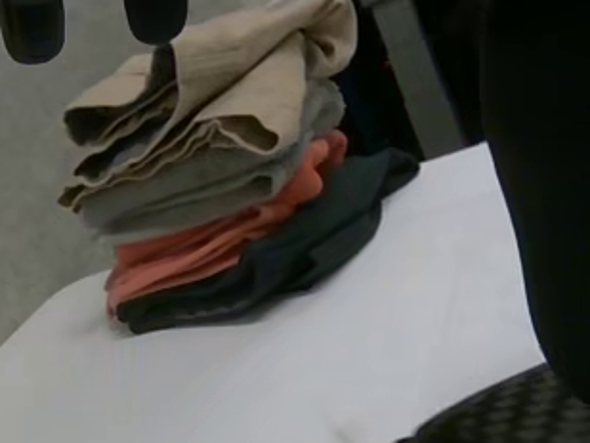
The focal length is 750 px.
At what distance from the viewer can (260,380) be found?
491 mm

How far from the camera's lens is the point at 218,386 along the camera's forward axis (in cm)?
50.6

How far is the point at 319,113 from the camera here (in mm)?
648

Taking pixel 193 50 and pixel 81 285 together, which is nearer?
pixel 193 50

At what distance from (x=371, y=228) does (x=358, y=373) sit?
0.198 meters

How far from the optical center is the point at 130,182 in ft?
2.033

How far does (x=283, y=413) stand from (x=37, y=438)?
0.747ft

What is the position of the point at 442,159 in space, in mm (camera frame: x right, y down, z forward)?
(133, -55, 737)

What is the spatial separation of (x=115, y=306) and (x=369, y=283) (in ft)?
0.766

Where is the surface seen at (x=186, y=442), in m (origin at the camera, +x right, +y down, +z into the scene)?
(-0.068, 0.139, 0.456)

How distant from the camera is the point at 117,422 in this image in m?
0.519

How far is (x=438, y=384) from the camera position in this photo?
411mm

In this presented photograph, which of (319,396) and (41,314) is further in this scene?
(41,314)

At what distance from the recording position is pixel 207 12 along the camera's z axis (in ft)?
5.118

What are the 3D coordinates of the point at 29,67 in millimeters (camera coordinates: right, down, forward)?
(-363, -212, 1019)

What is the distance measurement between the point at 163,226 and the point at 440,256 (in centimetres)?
21.9

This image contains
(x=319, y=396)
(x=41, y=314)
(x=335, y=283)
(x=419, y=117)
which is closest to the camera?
(x=319, y=396)

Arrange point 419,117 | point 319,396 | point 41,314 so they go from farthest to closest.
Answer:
point 419,117 > point 41,314 > point 319,396

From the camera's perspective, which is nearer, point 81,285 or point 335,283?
point 335,283

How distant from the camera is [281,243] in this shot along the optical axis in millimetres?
559

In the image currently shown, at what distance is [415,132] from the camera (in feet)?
6.064

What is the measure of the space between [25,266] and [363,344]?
572 millimetres

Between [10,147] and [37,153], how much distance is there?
0.048 meters
